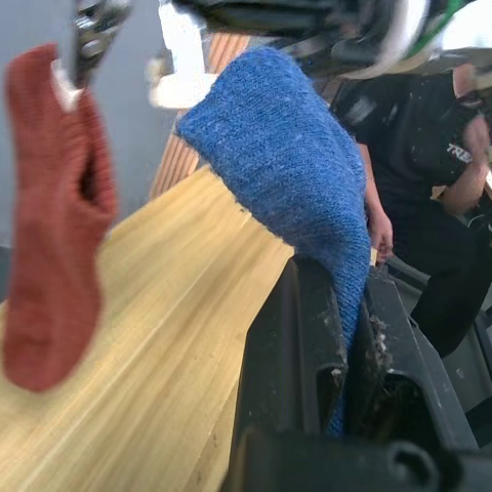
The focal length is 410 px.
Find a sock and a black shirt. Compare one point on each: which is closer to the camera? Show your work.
Sock: pixel (268, 133), depth ≈ 7.6 cm
Black shirt: pixel (409, 120), depth ≈ 98.6 cm
Comparison: 7.6 < 98.6
Closer to the camera: sock
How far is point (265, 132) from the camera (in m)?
0.08
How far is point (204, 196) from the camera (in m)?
0.61
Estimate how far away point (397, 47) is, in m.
0.18
